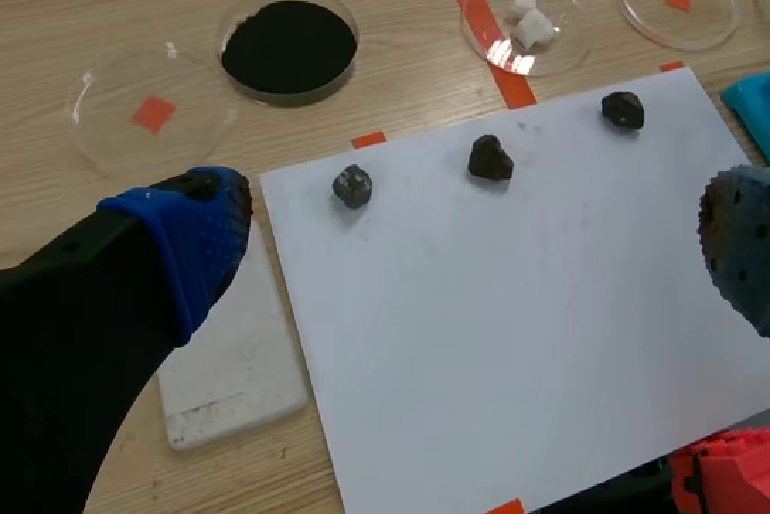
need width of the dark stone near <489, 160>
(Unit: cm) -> 2.2 centimetres wide.
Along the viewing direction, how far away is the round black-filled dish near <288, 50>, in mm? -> It's 353 millimetres away.
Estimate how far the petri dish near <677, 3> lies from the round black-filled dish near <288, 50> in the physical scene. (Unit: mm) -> About 287 millimetres, straight-line.
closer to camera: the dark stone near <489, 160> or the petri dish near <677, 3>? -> The dark stone.
